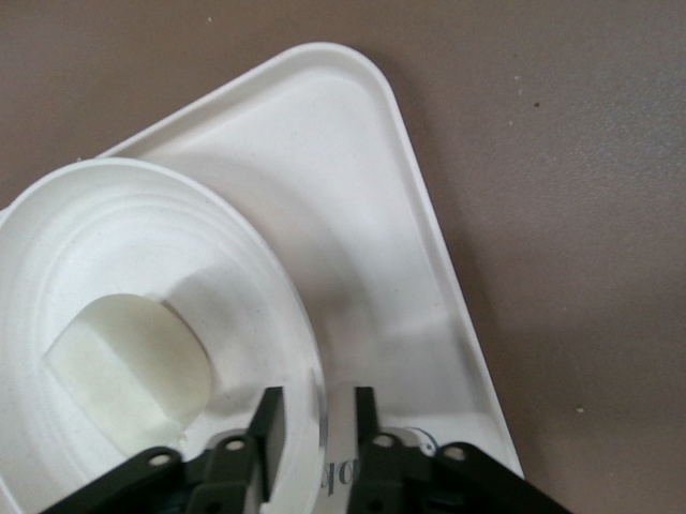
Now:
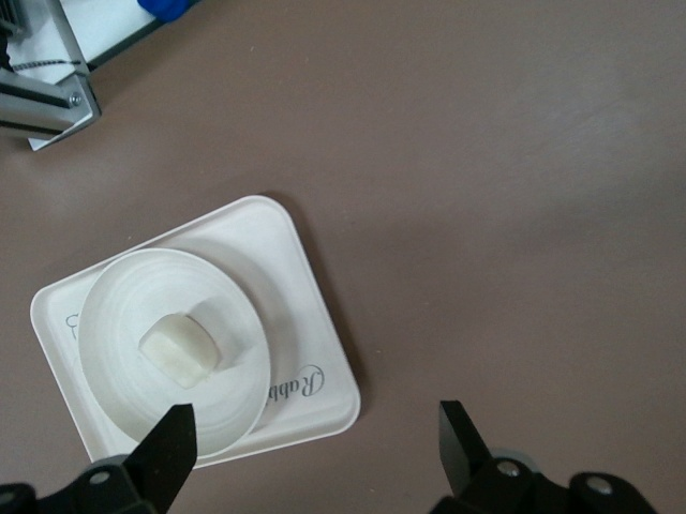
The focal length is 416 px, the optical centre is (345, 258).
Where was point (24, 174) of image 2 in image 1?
out of view
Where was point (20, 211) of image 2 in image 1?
out of view
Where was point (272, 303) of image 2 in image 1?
[336, 286]
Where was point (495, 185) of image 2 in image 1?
out of view
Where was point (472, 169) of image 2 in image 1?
out of view
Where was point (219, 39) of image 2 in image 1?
out of view
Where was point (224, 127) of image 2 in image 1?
out of view
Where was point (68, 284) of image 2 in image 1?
out of view
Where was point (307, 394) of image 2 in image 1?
hidden
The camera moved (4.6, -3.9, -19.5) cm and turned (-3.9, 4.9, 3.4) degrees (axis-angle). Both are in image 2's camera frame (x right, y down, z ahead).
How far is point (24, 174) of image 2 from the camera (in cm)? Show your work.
Match in image 1: out of view, so can't triangulate
Depth ~ 41.1 cm
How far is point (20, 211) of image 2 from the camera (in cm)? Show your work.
Match in image 1: out of view, so can't triangulate
Depth ~ 41.8 cm
